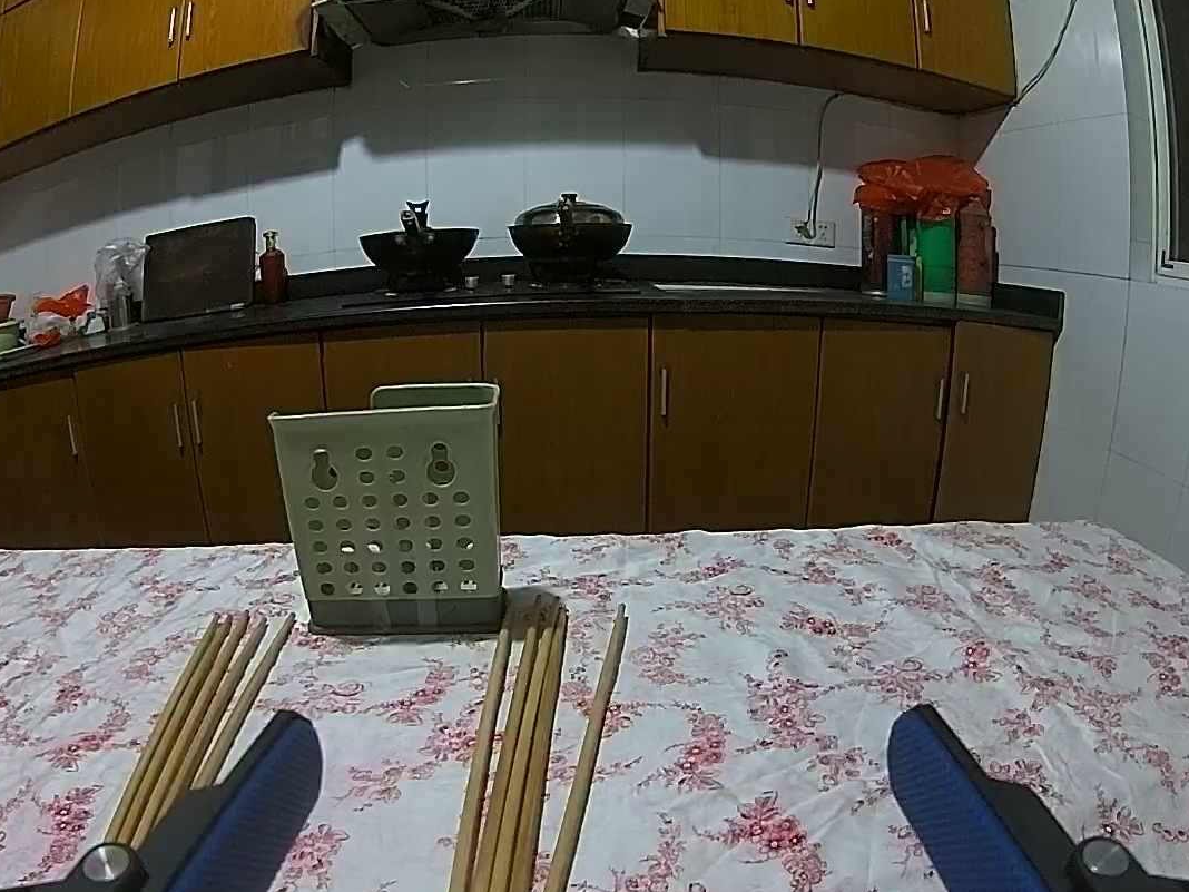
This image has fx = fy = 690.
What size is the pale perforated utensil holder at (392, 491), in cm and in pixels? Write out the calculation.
Physical size: about 15.7 cm
Edges: (383, 387), (389, 632)
Size in the image = sqrt((389 - 383)^2 + (632 - 387)^2) = 245 px
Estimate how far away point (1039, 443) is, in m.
1.715
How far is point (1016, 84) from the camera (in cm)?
150.3
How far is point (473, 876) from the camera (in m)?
0.241
